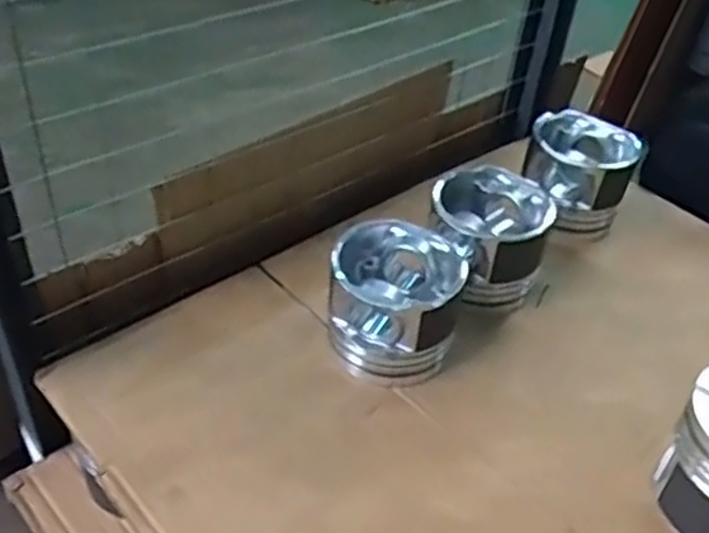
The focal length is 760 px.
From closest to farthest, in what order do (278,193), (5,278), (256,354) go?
(5,278), (256,354), (278,193)

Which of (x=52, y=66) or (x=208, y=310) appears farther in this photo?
(x=208, y=310)

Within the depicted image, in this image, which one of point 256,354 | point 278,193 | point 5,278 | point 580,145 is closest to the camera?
point 5,278

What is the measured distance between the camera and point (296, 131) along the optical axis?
29.53 inches

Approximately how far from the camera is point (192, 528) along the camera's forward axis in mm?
547

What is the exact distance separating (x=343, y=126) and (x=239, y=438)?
34.7 cm

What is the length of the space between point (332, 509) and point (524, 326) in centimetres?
27.2

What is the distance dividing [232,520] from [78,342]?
0.240m

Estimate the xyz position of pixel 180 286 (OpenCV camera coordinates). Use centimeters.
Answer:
(-16.7, 1.9, 73.6)

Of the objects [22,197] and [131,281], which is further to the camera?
[131,281]

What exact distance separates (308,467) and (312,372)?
9.9 centimetres

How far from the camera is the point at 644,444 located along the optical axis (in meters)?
0.613

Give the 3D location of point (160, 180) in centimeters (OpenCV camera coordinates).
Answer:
(-16.9, -7.4, 66.8)

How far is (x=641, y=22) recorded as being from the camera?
1495 mm

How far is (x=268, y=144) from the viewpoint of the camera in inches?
28.90

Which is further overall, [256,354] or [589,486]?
[256,354]

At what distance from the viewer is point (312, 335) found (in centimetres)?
70.3

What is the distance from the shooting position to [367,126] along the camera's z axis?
32.21 inches

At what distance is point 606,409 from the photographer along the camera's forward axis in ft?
2.114

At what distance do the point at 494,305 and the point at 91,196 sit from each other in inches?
14.77

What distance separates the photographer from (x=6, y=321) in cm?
63.6

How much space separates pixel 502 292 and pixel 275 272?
0.225 meters

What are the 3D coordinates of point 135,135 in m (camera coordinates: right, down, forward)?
(-0.177, -0.106, 0.621)
